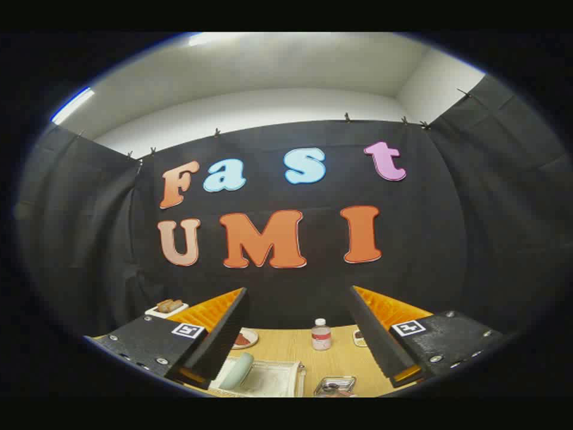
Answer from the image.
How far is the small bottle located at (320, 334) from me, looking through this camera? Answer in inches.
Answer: Roughly 20.5in.
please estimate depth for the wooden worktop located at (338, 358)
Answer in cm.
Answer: Roughly 48.3cm.
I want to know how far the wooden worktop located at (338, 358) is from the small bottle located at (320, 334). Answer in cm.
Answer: Roughly 13.9cm.
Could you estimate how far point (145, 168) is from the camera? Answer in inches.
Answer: Roughly 39.3in.
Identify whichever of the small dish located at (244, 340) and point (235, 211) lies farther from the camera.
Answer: Point (235, 211).
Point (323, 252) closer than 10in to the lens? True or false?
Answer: False.
